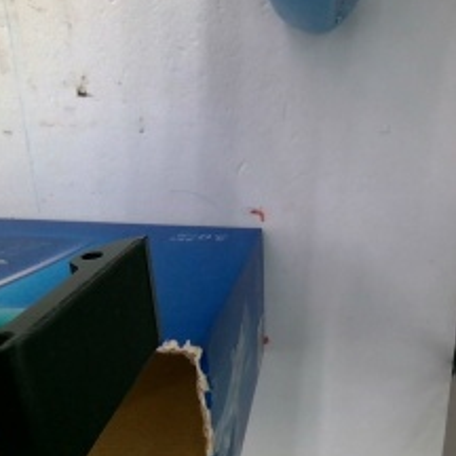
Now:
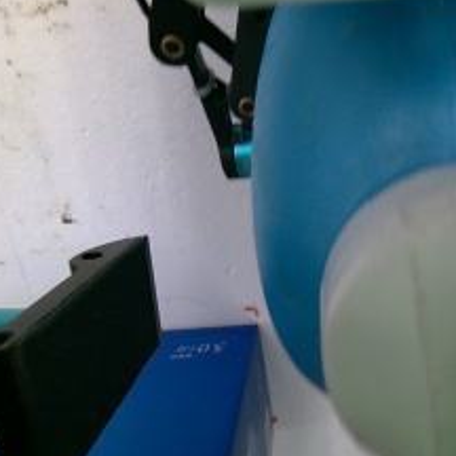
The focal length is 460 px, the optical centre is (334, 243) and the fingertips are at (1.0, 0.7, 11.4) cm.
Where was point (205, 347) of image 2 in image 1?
[207, 236]
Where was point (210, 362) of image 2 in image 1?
[210, 247]
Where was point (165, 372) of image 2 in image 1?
[164, 247]
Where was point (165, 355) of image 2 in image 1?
[164, 237]
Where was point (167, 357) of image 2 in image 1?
[166, 239]
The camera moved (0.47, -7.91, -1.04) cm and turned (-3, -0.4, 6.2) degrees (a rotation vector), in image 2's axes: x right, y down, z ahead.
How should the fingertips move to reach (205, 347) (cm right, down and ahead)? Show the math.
Same point in image 1: (207, 236)
Lens distortion: small
With the camera's turn undone = (207, 236) rotated by (3, 0.4, -6.2) degrees = (209, 226)
Parallax in y = 226 - 347 = -121 px
Pixels from centre = 226 - 243 = -17 px
Depth = (focal length × move down - pixels from centre × move ahead) / parallax = (460 × (-7.91) - (-17) × (-1.04)) / (-121) = (-3638.6 - 17.68) / (-121) = -3656.28 / (-121) = 30.2 cm
Right of the camera = (x - centre x) × depth / focal length = (205 - 334) × 30.2 / 460 = -8.5 cm
Down from the camera = (y - centre y) × depth / focal length = (347 - 243) × 30.2 / 460 = 6.8 cm
Offset = (right, down, depth) - fingertips = (-8.5, 6.8, 30.2) - (1.0, 0.7, 11.4) = (-9.5, 6.1, 18.8) cm
Between the fingers? no
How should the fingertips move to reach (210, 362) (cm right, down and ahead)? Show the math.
Same point in image 1: (210, 247)
Lens distortion: small
With the camera's turn undone = (210, 247) rotated by (3, 0.4, -6.2) degrees = (213, 236)
Parallax in y = 236 - 362 = -126 px
Pixels from centre = 236 - 243 = -7 px
Depth = (focal length × move down - pixels from centre × move ahead) / parallax = (460 × (-7.91) - (-7) × (-1.04)) / (-126) = (-3638.6 - 7.28) / (-126) = -3645.88 / (-126) = 28.9 cm
Right of the camera = (x - centre x) × depth / focal length = (210 - 334) × 28.9 / 460 = -7.8 cm
Down from the camera = (y - centre y) × depth / focal length = (362 - 243) × 28.9 / 460 = 7.5 cm
Offset = (right, down, depth) - fingertips = (-7.8, 7.5, 28.9) - (1.0, 0.7, 11.4) = (-8.8, 6.8, 17.5) cm
Between the fingers? no
